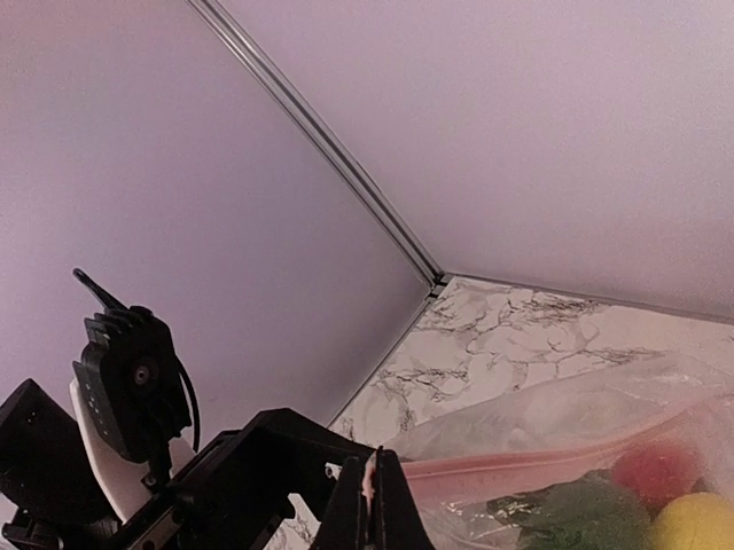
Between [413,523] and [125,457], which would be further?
[125,457]

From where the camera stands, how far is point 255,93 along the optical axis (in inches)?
23.26

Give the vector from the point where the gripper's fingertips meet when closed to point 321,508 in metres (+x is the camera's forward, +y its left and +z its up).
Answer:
(0.082, 0.019, -0.067)

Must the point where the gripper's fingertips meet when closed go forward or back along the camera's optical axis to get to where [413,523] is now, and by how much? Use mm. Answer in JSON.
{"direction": "back", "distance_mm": 31}

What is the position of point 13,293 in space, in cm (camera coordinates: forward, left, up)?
(43.0, 50.9, -3.2)

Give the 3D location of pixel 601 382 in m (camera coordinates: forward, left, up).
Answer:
(0.364, -0.265, -0.120)

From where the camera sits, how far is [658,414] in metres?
0.294

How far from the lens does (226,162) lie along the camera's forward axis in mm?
580

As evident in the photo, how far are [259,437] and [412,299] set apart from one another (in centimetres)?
59.6

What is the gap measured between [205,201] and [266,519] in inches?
19.68

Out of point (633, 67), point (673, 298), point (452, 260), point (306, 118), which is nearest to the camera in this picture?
point (633, 67)

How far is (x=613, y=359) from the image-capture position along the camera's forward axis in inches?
14.63

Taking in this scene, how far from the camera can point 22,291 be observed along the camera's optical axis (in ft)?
1.436

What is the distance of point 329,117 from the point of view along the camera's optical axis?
607 millimetres

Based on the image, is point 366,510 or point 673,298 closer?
point 366,510

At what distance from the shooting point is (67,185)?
462 millimetres

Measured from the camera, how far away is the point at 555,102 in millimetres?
311

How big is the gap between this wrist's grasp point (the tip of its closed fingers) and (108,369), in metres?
0.085

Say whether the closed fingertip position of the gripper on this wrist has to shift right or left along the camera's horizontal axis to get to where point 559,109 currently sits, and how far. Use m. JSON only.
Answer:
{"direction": "right", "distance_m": 0.186}

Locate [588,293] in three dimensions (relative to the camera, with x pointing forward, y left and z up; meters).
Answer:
(0.472, -0.312, -0.029)

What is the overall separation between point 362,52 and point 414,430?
487 millimetres

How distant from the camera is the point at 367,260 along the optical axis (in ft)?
2.307

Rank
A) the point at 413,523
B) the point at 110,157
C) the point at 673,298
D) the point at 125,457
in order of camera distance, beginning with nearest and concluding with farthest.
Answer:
the point at 413,523 < the point at 125,457 < the point at 673,298 < the point at 110,157

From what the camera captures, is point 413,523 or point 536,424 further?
point 536,424

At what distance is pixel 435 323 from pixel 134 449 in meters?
0.558

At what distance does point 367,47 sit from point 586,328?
17.01 inches

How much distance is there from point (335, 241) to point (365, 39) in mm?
345
